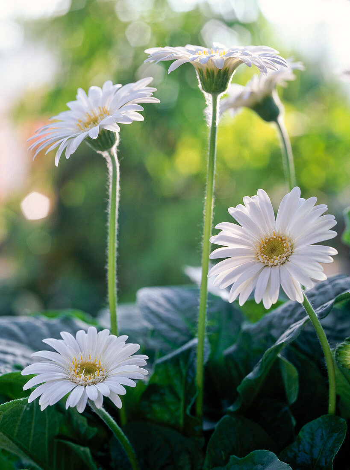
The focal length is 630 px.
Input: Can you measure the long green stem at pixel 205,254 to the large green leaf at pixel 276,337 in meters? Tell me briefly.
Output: roughly 0.100 m
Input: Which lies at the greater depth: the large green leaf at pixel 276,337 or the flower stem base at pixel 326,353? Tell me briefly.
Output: Farther: the large green leaf
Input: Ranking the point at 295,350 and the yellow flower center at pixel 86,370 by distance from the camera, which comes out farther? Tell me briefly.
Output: Probably the point at 295,350.
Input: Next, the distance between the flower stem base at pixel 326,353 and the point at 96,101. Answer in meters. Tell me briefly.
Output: I'd say 0.231 m.
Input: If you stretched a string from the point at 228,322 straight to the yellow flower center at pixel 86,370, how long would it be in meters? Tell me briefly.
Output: Around 0.186 m.
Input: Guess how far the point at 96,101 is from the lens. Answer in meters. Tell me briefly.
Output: It's 0.444 m away.
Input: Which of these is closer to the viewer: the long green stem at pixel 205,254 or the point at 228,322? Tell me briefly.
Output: The long green stem at pixel 205,254 is closest.
